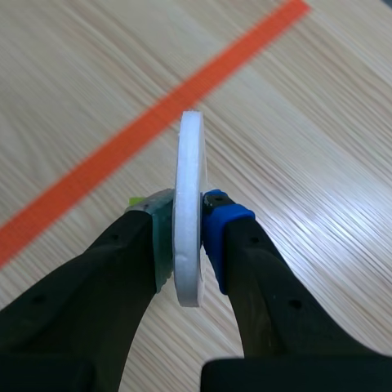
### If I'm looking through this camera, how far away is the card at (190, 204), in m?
0.096 m.

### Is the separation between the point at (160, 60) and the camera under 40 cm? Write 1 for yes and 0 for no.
1

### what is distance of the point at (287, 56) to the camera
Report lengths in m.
The camera is 0.260 m from the point at (287, 56).

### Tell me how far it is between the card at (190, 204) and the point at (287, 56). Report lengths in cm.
My estimate is 21.8 cm.

